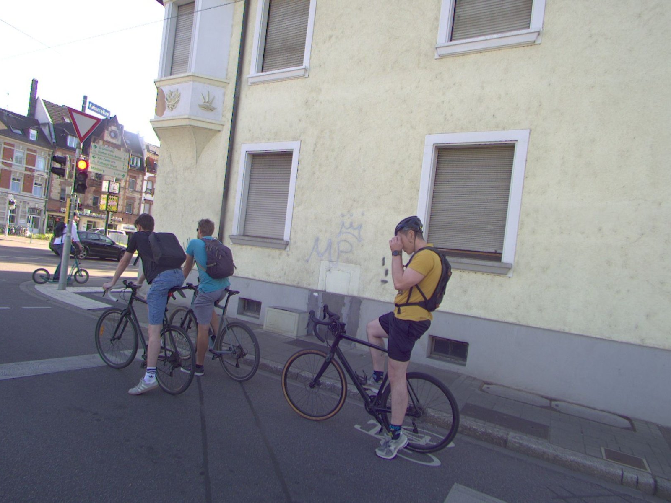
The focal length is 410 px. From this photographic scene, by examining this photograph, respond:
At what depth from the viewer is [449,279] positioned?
3.52 metres

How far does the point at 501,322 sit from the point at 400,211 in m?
2.31

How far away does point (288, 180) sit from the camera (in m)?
8.44

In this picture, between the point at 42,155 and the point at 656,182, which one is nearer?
the point at 656,182

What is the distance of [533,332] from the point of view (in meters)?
5.96

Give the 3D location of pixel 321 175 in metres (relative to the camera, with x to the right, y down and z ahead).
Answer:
(-0.28, -1.37, 7.86)

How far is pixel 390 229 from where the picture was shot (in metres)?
7.15

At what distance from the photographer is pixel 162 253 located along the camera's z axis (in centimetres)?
408

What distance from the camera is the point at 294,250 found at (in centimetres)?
804

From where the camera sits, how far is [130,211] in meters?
64.1

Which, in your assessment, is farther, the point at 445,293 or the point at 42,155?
the point at 42,155

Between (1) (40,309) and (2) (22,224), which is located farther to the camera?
(2) (22,224)

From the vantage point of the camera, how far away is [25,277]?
37.3 ft

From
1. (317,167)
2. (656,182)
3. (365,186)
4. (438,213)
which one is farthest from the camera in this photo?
(317,167)

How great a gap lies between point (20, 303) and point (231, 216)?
14.4ft

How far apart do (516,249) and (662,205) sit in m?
1.73

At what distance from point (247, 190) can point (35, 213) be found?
5679 centimetres

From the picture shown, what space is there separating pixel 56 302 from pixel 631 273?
10.1 m

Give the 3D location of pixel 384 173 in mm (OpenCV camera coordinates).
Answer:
(840, -1293, 7261)

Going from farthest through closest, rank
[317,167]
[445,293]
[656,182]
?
1. [317,167]
2. [656,182]
3. [445,293]

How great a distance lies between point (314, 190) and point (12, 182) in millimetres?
57573

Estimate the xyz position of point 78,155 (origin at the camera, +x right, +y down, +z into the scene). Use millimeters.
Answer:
(-35471, -12810, 55637)

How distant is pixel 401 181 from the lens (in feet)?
23.2
